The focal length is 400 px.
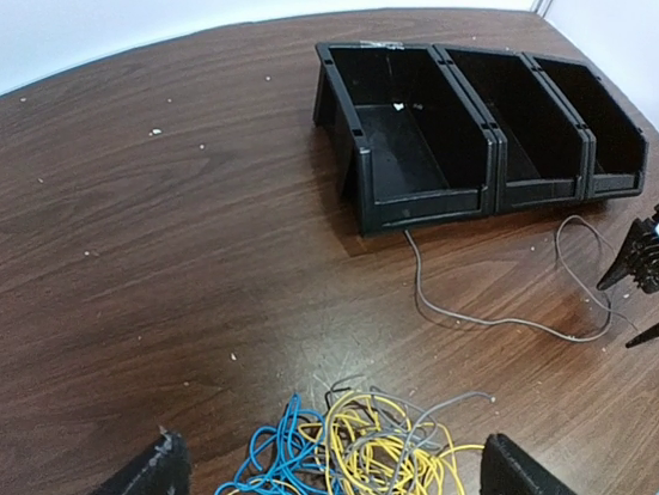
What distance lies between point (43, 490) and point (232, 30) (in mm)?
536

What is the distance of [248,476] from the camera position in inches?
9.05

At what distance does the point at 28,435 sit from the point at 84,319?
10.1cm

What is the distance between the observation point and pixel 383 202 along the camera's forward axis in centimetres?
29.6

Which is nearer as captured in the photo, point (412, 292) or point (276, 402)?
point (276, 402)

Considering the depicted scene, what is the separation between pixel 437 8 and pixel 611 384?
1.967ft

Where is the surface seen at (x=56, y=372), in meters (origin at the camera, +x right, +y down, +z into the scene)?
(-0.202, 0.092, 0.242)

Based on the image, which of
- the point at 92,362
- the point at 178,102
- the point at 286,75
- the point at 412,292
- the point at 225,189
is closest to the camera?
the point at 92,362

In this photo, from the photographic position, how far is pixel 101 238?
0.301 m

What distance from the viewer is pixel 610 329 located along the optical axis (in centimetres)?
31.5

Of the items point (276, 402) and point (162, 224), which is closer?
point (276, 402)

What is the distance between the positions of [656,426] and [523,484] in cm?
35.7

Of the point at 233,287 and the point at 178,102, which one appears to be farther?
the point at 178,102

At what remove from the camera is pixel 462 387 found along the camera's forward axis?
0.276 metres

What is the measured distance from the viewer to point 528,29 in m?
0.603

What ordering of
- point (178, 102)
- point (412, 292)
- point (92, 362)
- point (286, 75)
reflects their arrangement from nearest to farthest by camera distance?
point (92, 362) → point (412, 292) → point (178, 102) → point (286, 75)

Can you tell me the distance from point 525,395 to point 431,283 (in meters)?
0.120

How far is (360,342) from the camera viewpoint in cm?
28.6

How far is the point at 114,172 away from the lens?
0.335m

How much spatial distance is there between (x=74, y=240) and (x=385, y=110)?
1.085ft

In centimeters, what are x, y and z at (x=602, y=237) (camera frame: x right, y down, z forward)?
(29.7, -1.2, 37.0)

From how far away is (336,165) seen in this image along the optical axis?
1.191ft

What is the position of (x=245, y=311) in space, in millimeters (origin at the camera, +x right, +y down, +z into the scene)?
(-61, 47, 287)
